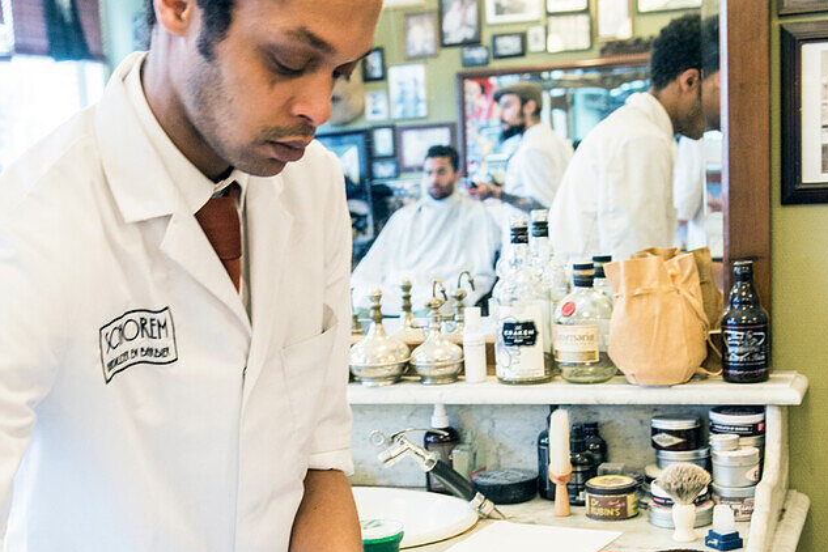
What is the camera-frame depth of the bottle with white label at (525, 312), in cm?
250.8
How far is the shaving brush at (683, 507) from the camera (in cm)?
227.0
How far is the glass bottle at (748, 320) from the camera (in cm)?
230.3
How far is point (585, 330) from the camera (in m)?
2.477
